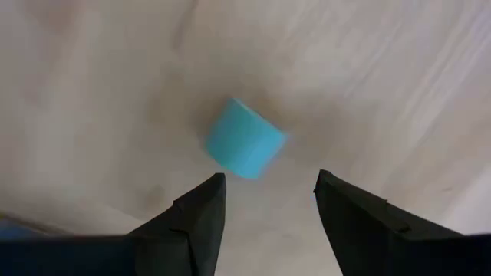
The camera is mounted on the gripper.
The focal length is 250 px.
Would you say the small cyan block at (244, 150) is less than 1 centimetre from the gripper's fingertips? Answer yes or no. no
